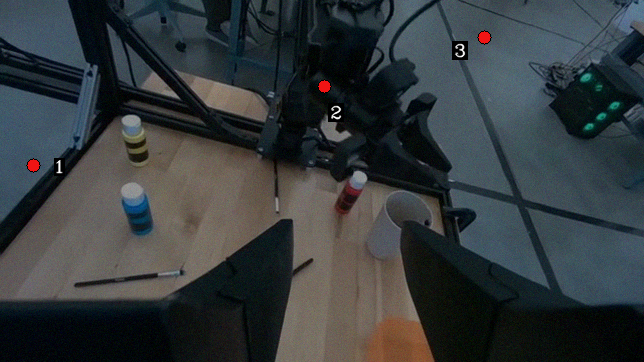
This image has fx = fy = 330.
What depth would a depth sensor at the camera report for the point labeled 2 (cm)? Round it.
Roughly 42 cm.
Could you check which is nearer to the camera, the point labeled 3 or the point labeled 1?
The closer one is the point labeled 1.
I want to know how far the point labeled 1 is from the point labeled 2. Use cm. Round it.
They're about 157 cm apart.
